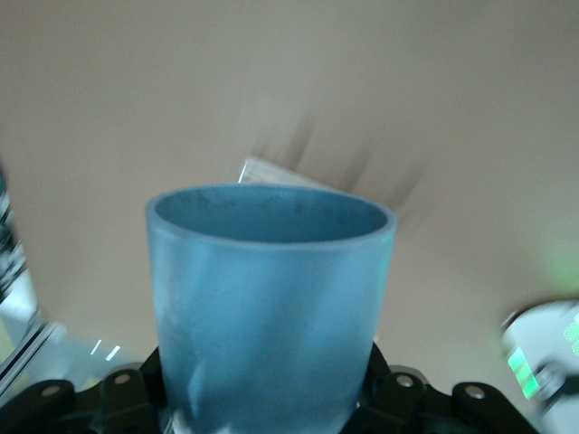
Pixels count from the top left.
<question>So how far away from us is pixel (353, 372) in this picture, in m?</question>
<answer>0.106 m</answer>
<question>What's the range from the camera to pixel (213, 260), in m?</question>
<answer>0.080 m</answer>
<question>So how far away from us is pixel (169, 37) in this picture, in m?</question>
<answer>0.418 m</answer>
